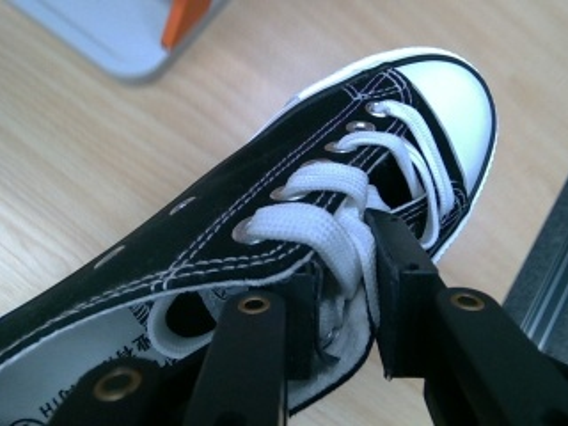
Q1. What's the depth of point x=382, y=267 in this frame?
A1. 8.4 centimeters

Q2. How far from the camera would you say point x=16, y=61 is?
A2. 22.5 centimeters

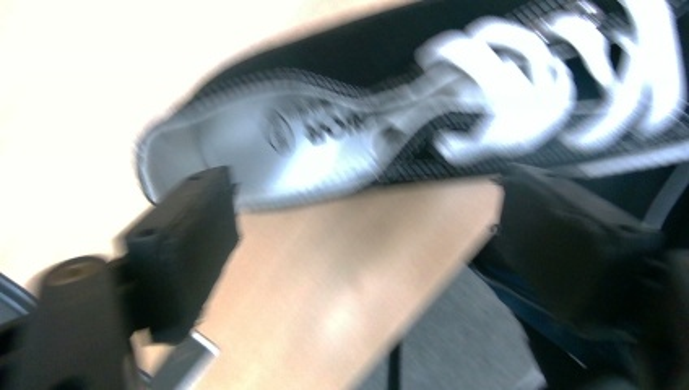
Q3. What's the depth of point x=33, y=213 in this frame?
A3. 19.5 centimeters

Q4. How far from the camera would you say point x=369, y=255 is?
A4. 18.9 centimeters

